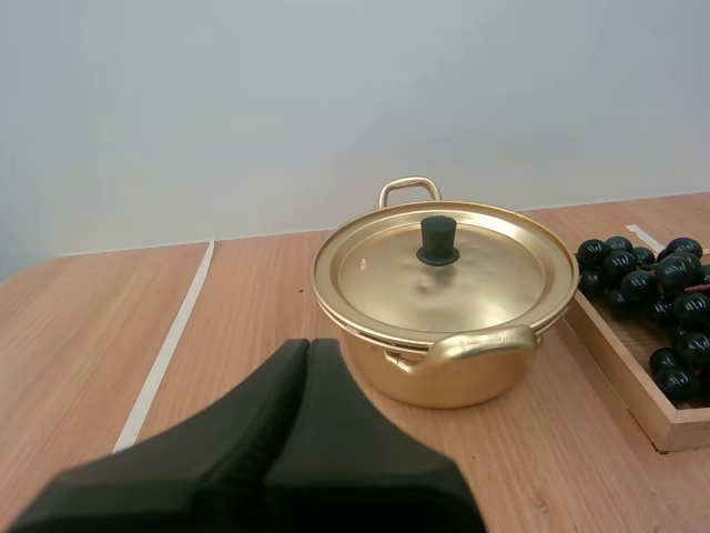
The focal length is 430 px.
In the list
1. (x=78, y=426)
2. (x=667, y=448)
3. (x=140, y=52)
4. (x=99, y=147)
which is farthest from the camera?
(x=99, y=147)

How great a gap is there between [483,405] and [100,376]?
0.281m

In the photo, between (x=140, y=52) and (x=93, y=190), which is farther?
(x=93, y=190)

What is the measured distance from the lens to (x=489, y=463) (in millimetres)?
241

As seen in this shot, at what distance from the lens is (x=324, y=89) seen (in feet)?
1.379

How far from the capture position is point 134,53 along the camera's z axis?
395 mm

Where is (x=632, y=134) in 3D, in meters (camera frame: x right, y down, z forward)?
(0.293, -0.141, 0.463)

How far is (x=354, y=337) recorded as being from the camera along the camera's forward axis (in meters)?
0.261

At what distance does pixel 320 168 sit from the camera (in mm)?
464

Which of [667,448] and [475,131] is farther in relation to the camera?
[475,131]

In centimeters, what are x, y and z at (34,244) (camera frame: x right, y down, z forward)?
(-38.4, -2.4, 50.0)

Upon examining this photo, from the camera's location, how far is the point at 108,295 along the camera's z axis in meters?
0.424

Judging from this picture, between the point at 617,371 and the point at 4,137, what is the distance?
581 millimetres

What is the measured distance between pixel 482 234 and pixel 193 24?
0.315 meters

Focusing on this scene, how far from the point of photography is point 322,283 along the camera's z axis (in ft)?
0.911

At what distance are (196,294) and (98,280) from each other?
128mm

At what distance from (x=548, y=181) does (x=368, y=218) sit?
254 mm

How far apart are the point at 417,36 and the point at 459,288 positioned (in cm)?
26.7

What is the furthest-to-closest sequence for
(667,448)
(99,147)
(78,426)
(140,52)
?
(99,147) → (140,52) → (78,426) → (667,448)

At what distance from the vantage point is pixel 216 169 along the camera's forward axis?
459mm

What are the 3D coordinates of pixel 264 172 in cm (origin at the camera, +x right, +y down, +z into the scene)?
(-10.6, -9.9, 46.4)

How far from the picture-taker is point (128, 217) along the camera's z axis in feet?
1.591

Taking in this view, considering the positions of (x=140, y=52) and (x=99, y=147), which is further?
(x=99, y=147)
